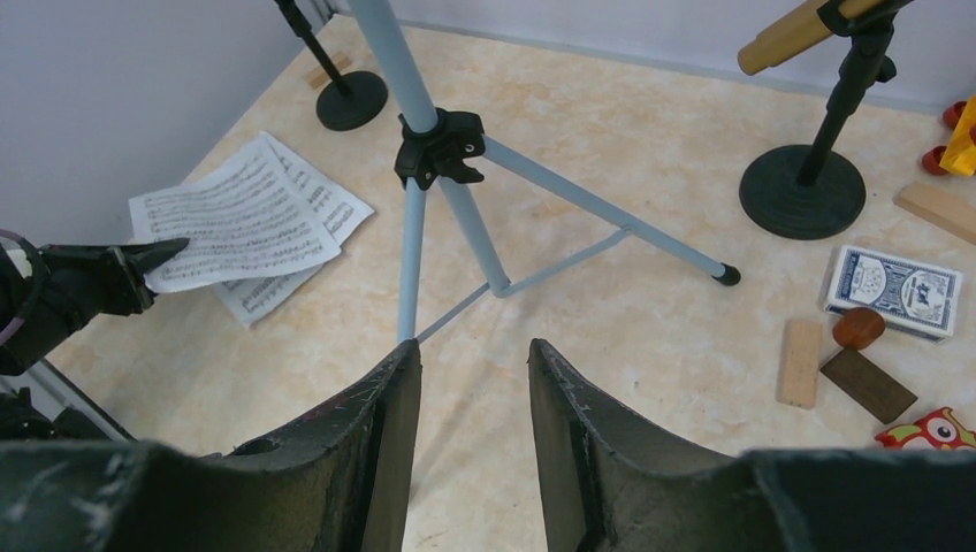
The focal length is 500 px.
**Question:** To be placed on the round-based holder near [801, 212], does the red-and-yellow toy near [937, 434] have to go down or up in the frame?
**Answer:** up

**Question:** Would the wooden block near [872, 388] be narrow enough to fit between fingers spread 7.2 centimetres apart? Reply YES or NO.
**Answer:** YES.

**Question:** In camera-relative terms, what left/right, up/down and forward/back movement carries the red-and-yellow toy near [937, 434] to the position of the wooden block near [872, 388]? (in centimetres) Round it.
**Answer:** left: 3; up: 3; forward: 3

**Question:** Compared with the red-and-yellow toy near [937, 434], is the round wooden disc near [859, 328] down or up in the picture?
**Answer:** up

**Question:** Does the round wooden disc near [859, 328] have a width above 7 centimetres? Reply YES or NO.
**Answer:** NO.

